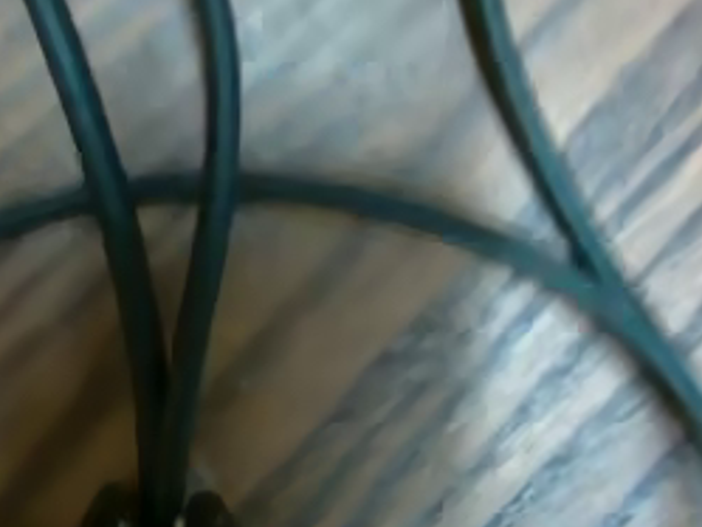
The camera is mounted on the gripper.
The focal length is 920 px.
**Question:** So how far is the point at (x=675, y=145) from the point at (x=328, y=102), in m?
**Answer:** Around 0.039 m.

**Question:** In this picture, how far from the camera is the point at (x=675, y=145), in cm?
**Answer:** It's 11.1 cm away.

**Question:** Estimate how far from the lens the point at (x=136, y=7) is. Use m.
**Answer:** Maybe 0.103 m.

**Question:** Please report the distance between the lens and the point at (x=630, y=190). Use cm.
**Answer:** Its depth is about 11.1 cm.

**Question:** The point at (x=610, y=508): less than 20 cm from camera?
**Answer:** yep

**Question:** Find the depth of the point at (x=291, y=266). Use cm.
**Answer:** I'd say 10.7 cm.

